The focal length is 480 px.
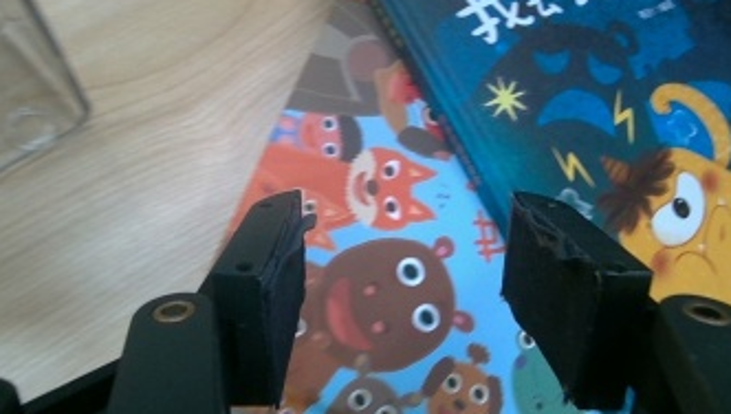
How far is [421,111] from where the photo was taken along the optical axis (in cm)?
18.0

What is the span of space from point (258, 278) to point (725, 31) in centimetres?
25.5

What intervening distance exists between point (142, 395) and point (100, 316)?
0.12m

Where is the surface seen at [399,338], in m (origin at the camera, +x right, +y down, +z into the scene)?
(0.011, 0.042, 0.153)

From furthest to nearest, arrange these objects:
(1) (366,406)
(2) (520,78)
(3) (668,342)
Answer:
(2) (520,78) > (1) (366,406) > (3) (668,342)

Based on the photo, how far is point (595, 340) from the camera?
7.6 centimetres

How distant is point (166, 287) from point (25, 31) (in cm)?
10.6

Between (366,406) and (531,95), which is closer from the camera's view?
(366,406)

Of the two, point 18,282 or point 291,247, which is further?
point 18,282

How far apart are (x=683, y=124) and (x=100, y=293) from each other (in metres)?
0.23

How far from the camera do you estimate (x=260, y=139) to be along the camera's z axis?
0.18 metres

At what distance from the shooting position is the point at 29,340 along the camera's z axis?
0.14m

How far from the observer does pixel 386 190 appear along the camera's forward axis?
0.547 feet

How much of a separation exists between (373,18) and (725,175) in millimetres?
158

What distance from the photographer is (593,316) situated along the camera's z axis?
7.5 centimetres

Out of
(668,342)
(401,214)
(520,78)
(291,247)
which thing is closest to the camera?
(668,342)

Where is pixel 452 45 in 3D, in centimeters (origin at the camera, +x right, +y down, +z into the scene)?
(3.3, -6.1, 18.2)

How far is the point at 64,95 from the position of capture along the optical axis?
0.552 ft

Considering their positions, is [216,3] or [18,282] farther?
[216,3]

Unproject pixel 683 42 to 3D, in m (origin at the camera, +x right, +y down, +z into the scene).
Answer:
(0.142, -0.073, 0.216)

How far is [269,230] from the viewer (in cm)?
9.0

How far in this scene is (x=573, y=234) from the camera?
8.6 centimetres
